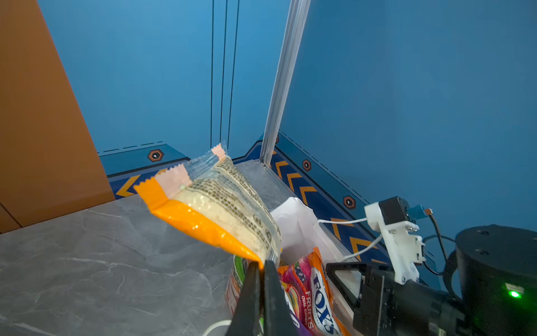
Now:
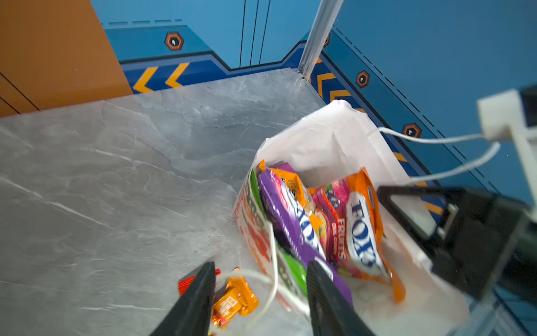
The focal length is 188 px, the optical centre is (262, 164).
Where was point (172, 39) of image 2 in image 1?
[154, 154]
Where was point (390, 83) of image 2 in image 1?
[325, 167]
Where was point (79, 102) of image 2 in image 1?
[62, 213]
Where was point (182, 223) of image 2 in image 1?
[153, 324]
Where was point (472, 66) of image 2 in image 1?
[367, 156]
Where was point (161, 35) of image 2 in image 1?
[145, 153]
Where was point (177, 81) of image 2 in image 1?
hidden
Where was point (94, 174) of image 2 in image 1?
[67, 284]
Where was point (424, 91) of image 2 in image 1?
[347, 172]
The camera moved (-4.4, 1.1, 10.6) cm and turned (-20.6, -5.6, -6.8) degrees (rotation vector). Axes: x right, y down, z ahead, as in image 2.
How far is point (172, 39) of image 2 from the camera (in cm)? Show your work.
Match in image 1: (154, 154)
Lens distortion: small, but non-square pixels can throw off triangulation
Estimated depth: about 47.0 cm
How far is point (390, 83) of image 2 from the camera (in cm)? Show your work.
Match in image 1: (325, 167)
Lens distortion: small
Without the rotation = (325, 167) rotated by (20.6, 5.6, 6.8) degrees = (354, 105)
Shift in x = 354 - 390 = -36 px
Pixels from centre = 354 - 262 = 92 px
Depth = (focal length * move right - pixels from centre * move ahead) / shift = (188 * (-4.4) - 92 * 10.6) / (-36) = (-827.2 - 975.2) / (-36) = -1802.4 / (-36) = 50.1 cm
